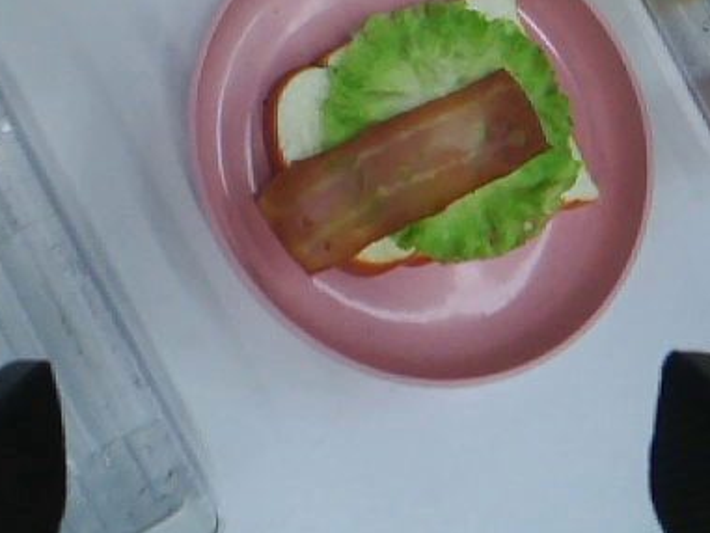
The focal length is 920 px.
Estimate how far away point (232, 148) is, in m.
0.385
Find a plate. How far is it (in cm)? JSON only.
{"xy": [485, 317], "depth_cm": 40.4}
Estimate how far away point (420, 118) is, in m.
0.379
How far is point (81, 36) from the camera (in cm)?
38.4
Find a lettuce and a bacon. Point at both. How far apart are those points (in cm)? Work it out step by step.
Lettuce: pixel (416, 53), depth ~ 39.6 cm
Bacon: pixel (341, 200), depth ~ 36.5 cm
Offset in the image plane ~ 7.0 cm
Depth offset = 39.6 - 36.5 = 3.1 cm
Distance = sqrt(offset in the image plane**2 + depth offset**2) = sqrt(7.0**2 + 3.1**2) = 7.7 cm
